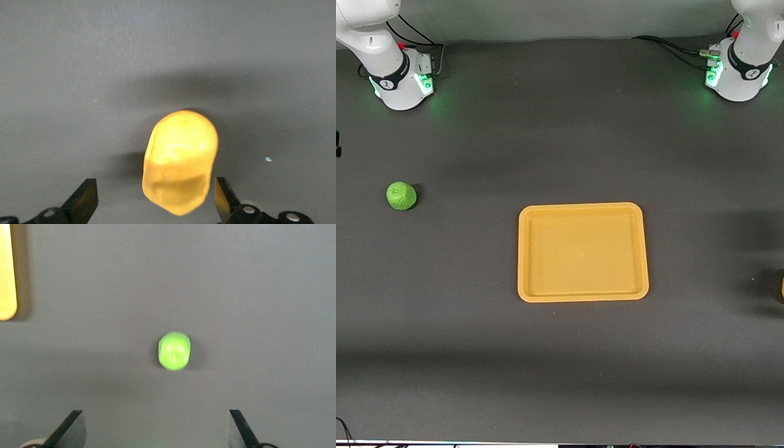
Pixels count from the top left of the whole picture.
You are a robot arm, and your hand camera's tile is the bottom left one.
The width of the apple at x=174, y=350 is 7 centimeters.
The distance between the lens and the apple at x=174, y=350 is 48 centimeters.
